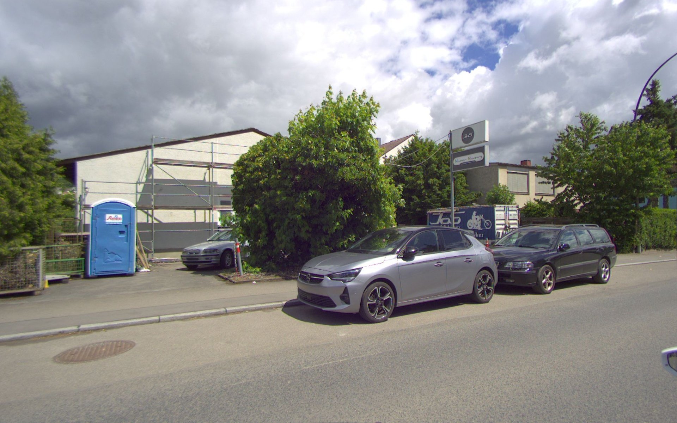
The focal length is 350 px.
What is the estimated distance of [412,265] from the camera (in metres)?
5.74

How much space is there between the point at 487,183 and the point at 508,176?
77.2 inches

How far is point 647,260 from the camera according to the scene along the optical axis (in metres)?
13.9

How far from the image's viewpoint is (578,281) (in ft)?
28.9

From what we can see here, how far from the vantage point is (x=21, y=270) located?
7.19 metres

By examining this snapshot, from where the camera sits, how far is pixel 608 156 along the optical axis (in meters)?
18.3

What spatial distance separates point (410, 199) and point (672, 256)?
16708 mm

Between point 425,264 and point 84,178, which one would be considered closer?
point 425,264

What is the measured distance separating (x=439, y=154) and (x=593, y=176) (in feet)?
37.4

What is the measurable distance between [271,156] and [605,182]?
18.6 m

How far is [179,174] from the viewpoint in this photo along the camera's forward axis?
55.1 feet

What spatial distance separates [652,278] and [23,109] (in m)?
20.8

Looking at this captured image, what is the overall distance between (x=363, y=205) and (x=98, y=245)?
7.72 metres

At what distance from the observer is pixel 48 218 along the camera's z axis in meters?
10.2

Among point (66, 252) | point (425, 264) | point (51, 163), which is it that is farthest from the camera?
point (66, 252)

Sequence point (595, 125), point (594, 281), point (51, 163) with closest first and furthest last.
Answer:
point (594, 281)
point (51, 163)
point (595, 125)

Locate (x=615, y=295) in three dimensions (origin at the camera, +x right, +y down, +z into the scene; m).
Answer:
(5.54, 1.58, 7.00)

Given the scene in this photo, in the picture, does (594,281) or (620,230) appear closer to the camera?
(594,281)

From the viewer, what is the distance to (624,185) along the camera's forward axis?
1746 cm

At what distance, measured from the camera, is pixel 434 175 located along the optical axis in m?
29.6

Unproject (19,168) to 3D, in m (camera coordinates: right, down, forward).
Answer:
(-8.01, -1.09, 8.66)

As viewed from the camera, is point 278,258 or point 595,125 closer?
point 278,258

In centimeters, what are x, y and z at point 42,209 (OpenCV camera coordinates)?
(-916, -13, 1066)
